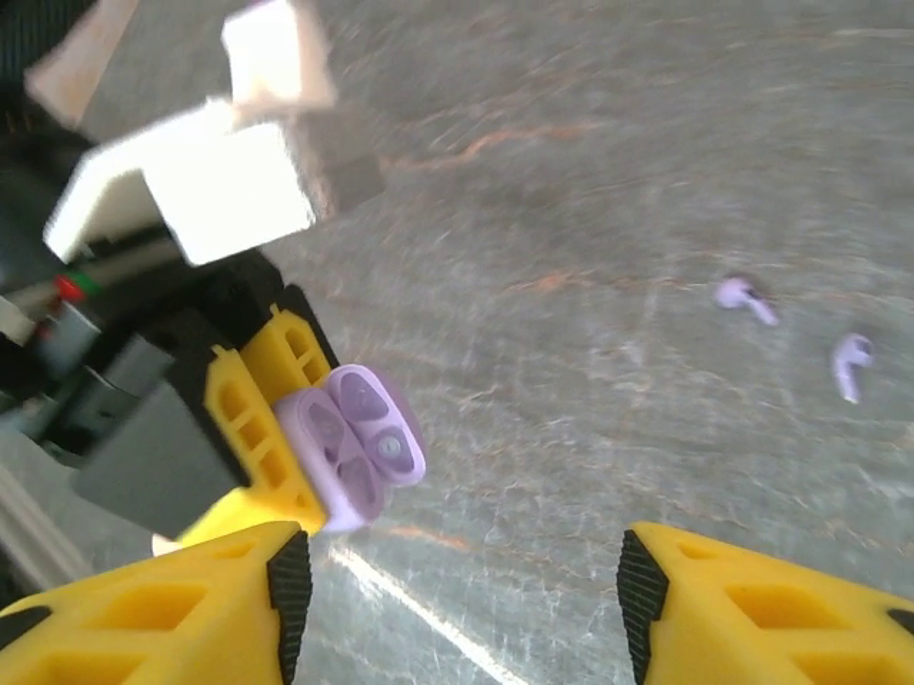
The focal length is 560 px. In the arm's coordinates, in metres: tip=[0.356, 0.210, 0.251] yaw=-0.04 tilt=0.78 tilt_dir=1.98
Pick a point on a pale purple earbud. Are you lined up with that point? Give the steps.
Pale purple earbud: at (854, 348)
Where the gripper would land if lowered vertically: (634, 492)
Error right in the image ≈ 0.110 m
Error up in the image ≈ 0.069 m
Image right, in the arm's axes = (cos(yaw), sin(yaw)) = (cos(-0.04), sin(-0.04)) = (0.999, -0.040)
Image up, in the arm's axes = (-sin(yaw), cos(yaw)) = (0.040, 0.999)
Move = error right * image right + error up * image up = 0.110 * (0.999, -0.040) + 0.069 * (0.040, 0.999) = (0.113, 0.065) m
Goal = tip + move = (0.356, 0.210) + (0.113, 0.065) = (0.469, 0.275) m
Distance to move = sqrt(0.113^2 + 0.065^2) = 0.130 m
Lined up (within 0.02 m)? 0.130 >= 0.02, so no
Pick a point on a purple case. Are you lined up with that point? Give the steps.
Purple case: at (369, 400)
Where the gripper would land if lowered vertically: (634, 492)
Error right in the image ≈ -0.061 m
Error up in the image ≈ 0.036 m
Image right, in the arm's axes = (cos(yaw), sin(yaw)) = (cos(-0.04), sin(-0.04)) = (0.999, -0.040)
Image up, in the arm's axes = (-sin(yaw), cos(yaw)) = (0.040, 0.999)
Move = error right * image right + error up * image up = -0.061 * (0.999, -0.040) + 0.036 * (0.040, 0.999) = (-0.059, 0.038) m
Goal = tip + move = (0.356, 0.210) + (-0.059, 0.038) = (0.297, 0.248) m
Distance to move = sqrt((-0.059)^2 + 0.038^2) = 0.070 m
Lined up (within 0.02 m)? 0.070 >= 0.02, so no
